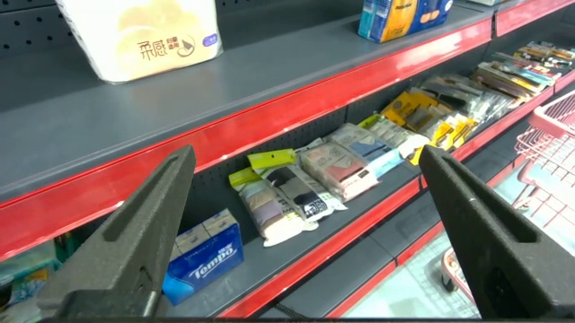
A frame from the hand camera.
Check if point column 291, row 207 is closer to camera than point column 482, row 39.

no

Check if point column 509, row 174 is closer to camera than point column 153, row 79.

no

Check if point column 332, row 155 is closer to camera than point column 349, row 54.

no

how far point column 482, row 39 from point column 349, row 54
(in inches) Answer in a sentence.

The estimated distance from point column 349, row 54 to point column 482, row 39 is 11.9 inches.

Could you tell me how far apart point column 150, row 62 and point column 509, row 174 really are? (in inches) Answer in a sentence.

The estimated distance from point column 509, row 174 to point column 150, row 62 is 63.6 inches.

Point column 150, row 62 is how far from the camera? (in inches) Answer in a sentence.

From where the picture was taken, point column 150, row 62 is about 14.0 inches away.

